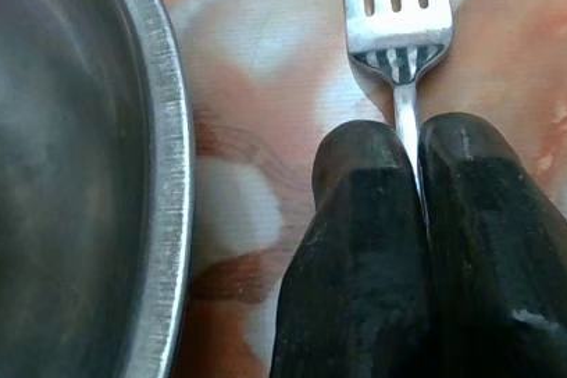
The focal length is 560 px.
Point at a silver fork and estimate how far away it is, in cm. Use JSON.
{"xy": [396, 43], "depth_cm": 12.5}
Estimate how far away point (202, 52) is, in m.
0.127
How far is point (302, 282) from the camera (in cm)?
6.8
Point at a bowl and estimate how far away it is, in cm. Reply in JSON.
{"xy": [38, 145], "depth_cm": 11.2}
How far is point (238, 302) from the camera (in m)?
0.098
